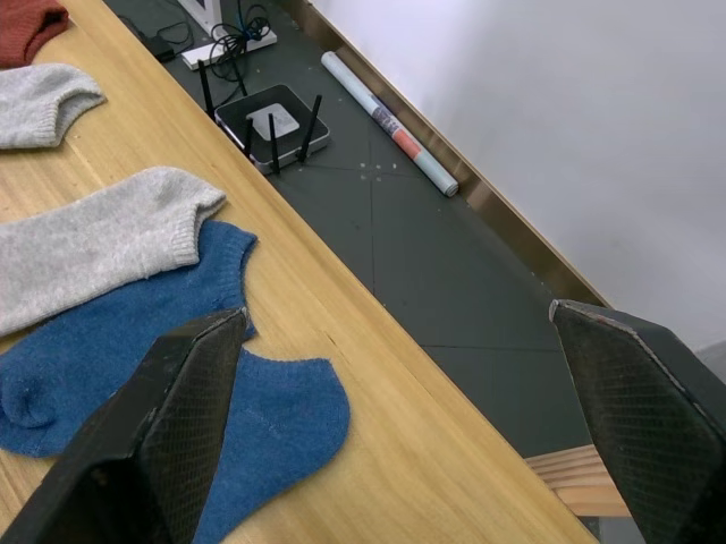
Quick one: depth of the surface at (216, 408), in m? 0.083 m.
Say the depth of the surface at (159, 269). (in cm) 28.1 cm.
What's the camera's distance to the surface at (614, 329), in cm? 8.0 cm.
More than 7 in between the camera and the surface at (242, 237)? Yes.
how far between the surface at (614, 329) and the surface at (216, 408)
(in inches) 3.0 in.
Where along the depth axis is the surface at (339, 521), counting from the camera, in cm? 23.7 cm.
